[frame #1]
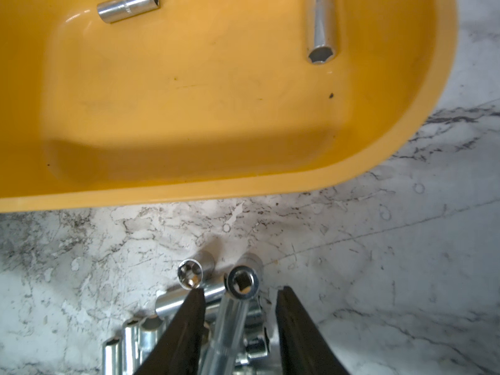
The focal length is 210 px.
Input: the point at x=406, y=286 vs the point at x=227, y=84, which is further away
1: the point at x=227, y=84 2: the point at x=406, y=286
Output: 1
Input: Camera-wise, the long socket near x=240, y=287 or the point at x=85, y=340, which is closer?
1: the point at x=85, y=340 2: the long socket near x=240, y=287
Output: 2
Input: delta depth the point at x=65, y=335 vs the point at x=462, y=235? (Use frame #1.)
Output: 2.9 cm.
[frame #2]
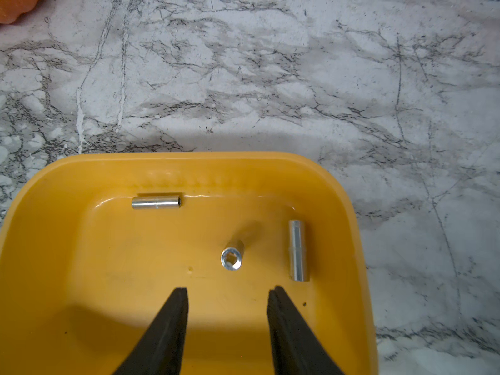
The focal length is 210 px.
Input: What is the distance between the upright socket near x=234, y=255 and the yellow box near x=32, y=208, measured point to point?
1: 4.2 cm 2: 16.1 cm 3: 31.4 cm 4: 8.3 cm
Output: 2
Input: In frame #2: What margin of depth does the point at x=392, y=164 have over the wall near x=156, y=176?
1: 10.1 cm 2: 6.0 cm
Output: 2
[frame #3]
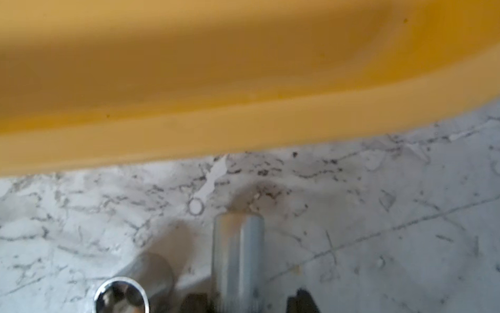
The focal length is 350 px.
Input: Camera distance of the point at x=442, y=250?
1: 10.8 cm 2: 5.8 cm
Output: 1
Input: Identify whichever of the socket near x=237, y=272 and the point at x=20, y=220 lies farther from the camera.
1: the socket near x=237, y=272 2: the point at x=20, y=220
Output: 2
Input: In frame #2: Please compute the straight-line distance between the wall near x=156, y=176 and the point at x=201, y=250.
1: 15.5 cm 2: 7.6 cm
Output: 2
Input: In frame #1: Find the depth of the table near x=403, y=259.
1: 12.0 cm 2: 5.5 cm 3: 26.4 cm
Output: 1
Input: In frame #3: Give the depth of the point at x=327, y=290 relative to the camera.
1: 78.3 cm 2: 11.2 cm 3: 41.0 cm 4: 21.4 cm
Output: 2
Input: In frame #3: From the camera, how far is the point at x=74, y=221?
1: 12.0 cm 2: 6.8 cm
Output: 1
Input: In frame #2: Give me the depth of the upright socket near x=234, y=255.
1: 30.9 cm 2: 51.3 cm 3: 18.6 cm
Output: 3
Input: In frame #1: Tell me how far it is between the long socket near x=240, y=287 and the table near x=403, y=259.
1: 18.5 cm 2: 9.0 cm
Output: 2
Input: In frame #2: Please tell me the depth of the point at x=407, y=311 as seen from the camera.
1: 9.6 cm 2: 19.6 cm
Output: 2
